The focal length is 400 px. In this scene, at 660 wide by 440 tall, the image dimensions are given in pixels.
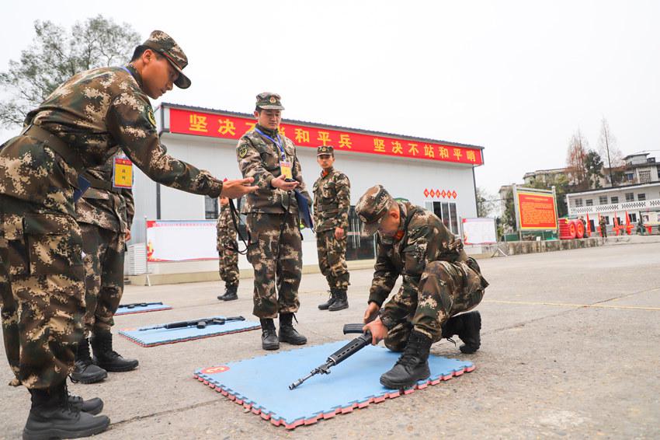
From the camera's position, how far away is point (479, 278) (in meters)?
2.32

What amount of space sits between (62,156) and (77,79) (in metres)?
0.37

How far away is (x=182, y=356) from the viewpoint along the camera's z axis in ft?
9.09

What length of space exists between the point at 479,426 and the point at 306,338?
1.78m

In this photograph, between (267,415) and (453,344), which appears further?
(453,344)

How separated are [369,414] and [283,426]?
339 millimetres

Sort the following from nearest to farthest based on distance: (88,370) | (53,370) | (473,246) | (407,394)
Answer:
(53,370) → (407,394) → (88,370) → (473,246)

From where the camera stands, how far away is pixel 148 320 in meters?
4.44

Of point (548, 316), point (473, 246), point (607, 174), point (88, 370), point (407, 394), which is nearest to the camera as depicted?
point (407, 394)

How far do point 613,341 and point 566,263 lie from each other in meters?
7.41

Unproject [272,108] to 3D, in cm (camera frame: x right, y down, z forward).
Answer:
(-46, -89, 322)

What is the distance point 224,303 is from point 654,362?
4.74m

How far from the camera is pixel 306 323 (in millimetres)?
3850

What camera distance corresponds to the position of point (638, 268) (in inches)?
253

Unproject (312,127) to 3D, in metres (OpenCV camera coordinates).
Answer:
(-0.59, -3.15, 13.70)

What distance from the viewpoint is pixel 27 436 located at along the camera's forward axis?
1497mm

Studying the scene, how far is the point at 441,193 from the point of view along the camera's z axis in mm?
17281

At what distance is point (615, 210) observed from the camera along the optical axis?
162 feet

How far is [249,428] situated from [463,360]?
1.28 m

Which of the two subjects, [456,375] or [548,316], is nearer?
[456,375]

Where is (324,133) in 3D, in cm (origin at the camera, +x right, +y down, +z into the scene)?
(-17, -300, 1398)

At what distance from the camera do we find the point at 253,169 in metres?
3.07

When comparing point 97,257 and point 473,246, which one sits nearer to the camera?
point 97,257
